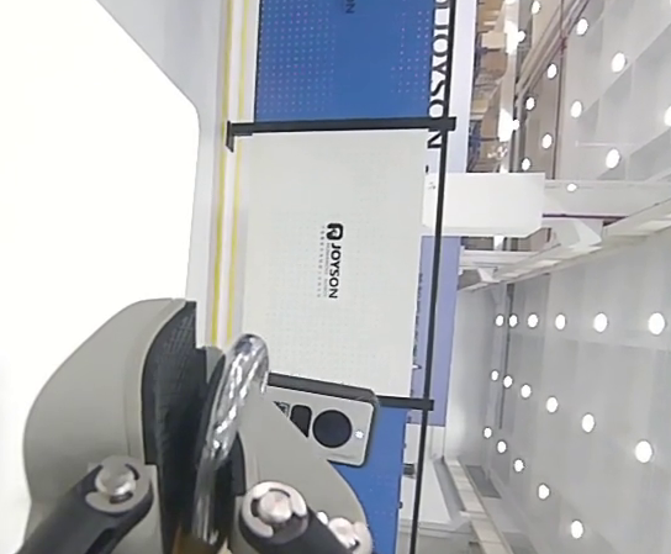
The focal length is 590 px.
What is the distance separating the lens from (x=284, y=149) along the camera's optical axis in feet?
10.357

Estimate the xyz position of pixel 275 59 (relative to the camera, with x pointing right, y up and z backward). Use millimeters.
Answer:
(-311, 1095, -3155)

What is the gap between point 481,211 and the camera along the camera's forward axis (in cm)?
730.8

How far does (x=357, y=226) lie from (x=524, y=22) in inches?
249.28

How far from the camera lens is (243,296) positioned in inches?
124.24

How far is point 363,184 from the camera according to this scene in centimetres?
309.3

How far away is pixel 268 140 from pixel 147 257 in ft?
8.870

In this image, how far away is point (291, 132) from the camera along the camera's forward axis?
314.2 cm

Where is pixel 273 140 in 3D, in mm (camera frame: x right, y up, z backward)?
(-326, 702, -3165)

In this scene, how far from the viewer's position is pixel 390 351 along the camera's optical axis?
304.9 cm

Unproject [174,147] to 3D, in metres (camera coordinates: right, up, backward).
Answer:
(-0.164, 0.134, -0.608)

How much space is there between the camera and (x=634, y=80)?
7317 millimetres

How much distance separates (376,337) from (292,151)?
103.8 centimetres

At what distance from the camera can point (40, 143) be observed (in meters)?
0.364

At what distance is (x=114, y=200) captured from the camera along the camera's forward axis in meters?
0.476
